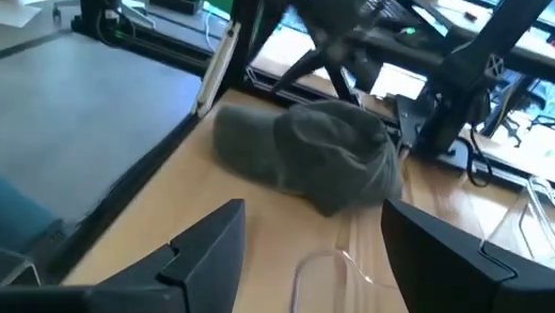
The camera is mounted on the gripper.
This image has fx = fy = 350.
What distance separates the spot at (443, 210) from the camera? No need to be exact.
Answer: Depth: 48cm.
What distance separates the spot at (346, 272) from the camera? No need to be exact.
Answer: Depth: 35cm.
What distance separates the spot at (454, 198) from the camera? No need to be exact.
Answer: Depth: 51cm.
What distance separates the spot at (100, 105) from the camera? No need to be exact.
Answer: Depth: 188cm.
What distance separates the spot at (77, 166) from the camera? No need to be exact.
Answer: Depth: 149cm.
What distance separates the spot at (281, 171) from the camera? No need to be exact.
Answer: Depth: 41cm.
